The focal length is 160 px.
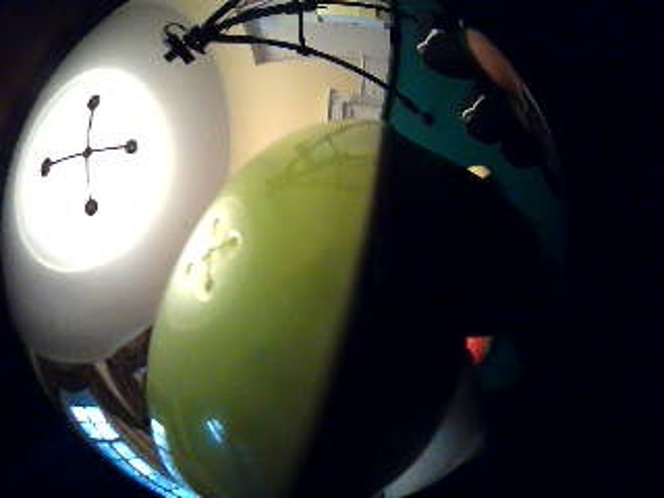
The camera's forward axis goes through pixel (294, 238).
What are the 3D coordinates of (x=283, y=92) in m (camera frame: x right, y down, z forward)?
(-0.221, -2.876, 2.446)

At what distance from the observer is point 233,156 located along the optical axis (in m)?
3.458

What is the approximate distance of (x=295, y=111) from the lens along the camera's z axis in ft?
8.466

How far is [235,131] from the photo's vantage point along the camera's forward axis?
3141 mm

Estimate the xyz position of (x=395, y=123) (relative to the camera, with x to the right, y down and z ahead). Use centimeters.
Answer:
(52.6, -60.2, 63.3)

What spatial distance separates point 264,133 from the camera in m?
2.996

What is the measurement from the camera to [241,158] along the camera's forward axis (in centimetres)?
342.1

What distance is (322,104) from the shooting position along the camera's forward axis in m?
2.367

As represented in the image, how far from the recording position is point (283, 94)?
8.110ft

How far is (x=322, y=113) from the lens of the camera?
8.033 ft

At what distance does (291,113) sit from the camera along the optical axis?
2626 millimetres
